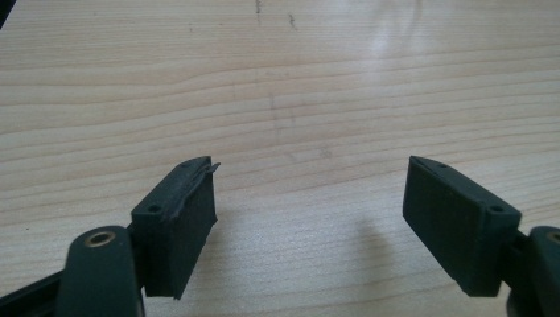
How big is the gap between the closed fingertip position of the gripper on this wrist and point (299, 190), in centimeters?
1.9

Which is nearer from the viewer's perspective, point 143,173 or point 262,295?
point 262,295

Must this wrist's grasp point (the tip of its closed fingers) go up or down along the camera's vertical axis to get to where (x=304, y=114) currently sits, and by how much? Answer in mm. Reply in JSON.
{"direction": "up", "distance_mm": 31}

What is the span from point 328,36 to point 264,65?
0.049 metres

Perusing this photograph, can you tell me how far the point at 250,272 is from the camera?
113 mm

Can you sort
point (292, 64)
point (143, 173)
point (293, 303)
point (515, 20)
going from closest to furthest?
1. point (293, 303)
2. point (143, 173)
3. point (292, 64)
4. point (515, 20)

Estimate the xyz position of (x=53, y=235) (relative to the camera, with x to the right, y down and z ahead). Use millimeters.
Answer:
(-91, 31, 114)

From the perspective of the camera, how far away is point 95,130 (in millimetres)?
140

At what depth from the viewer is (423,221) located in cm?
8.9

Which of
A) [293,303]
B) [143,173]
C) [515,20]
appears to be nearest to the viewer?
[293,303]

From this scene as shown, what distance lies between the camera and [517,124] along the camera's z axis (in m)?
0.157

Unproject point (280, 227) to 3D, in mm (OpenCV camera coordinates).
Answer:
(0, 29, 122)

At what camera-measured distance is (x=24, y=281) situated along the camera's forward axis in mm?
106

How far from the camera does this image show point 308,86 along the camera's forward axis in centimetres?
16.1

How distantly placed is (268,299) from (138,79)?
0.130m

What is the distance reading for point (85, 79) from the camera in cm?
15.4

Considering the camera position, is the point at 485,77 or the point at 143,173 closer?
the point at 143,173

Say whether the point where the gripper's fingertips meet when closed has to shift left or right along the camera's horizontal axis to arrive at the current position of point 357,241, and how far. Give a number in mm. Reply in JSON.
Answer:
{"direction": "right", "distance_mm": 23}

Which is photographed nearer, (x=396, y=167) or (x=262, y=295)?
(x=262, y=295)

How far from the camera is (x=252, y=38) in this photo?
0.178m

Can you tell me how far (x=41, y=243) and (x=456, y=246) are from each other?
0.146m

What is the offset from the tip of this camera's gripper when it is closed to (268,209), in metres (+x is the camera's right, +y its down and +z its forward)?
(-0.015, 0.015, 0.012)

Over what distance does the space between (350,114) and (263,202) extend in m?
0.068

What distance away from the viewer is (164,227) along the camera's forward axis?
6.4 cm

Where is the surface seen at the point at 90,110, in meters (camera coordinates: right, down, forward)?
(-0.097, -0.025, 0.145)

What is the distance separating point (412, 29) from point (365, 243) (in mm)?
153
